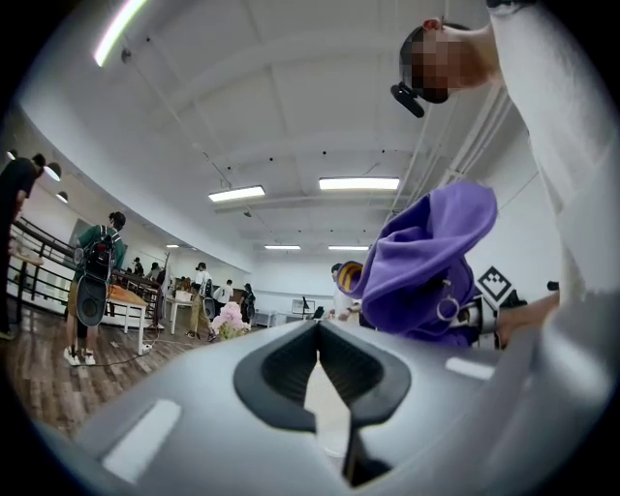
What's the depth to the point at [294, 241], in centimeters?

Depth: 507.7 cm.

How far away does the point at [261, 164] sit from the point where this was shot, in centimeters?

Around 262.0 cm.

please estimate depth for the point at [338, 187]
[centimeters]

I'd say 204.6 cm.

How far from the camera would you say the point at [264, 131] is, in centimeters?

The depth is 199.2 cm.

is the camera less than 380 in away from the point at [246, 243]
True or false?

true

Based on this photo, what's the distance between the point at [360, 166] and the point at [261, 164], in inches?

roughly 77.5 in

